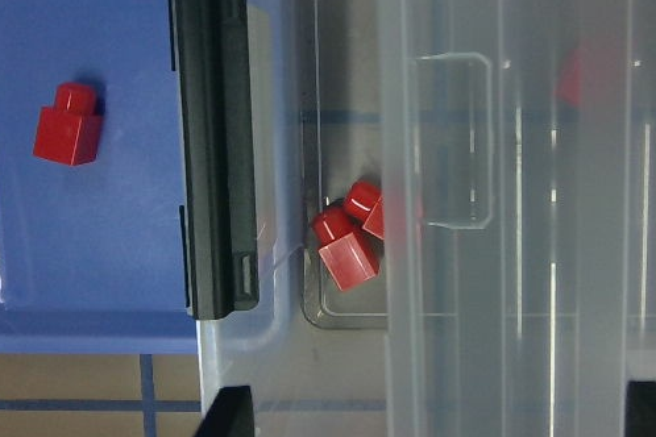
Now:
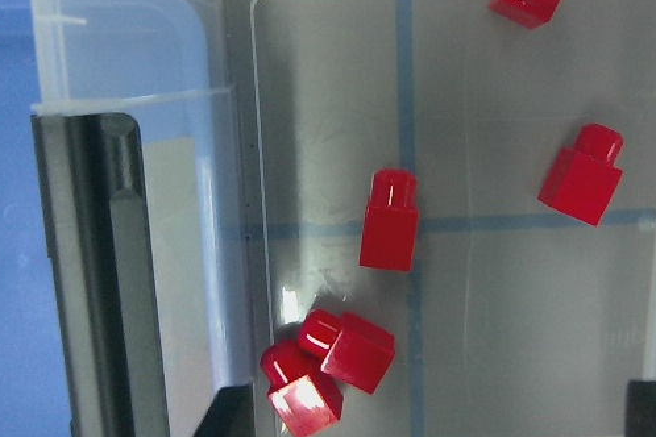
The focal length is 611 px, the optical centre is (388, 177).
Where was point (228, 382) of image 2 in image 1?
[286, 240]
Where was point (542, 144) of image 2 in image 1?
[554, 46]
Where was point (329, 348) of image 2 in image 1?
[370, 210]
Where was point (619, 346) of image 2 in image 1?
[618, 227]
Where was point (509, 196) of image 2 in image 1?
[525, 92]
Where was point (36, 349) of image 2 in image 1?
[124, 212]
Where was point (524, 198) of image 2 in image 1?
[538, 93]
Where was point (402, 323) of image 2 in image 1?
[431, 200]
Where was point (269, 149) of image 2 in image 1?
[324, 46]
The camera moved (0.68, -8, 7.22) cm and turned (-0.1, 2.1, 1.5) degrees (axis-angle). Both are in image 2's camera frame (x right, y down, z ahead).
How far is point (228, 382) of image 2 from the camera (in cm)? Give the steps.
In image 1: (286, 240)
Lens distortion: small
Corrected for the turn = (286, 240) rotated by (0.1, -2.1, -1.5) degrees = (265, 242)
Shift in y = 242 - 382 = -140 px
Pixels from centre = 242 - 177 = 65 px
Depth = (focal length * move down - pixels from centre * move ahead) / shift = (611 * (-8) - 65 * 7.22) / (-140) = (-4888 - 469.3) / (-140) = -5357.3 / (-140) = 38.3 cm
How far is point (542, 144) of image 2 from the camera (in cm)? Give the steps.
In image 1: (554, 46)
Lens distortion: small
Corrected for the turn = (554, 46) rotated by (0.1, -2.1, -1.5) degrees = (527, 42)
Shift in y = 42 - 144 = -102 px
Pixels from centre = 42 - 177 = -135 px
Depth = (focal length * move down - pixels from centre * move ahead) / shift = (611 * (-8) - (-135) * 7.22) / (-102) = (-4888 - (-974.7)) / (-102) = -3913.3 / (-102) = 38.4 cm
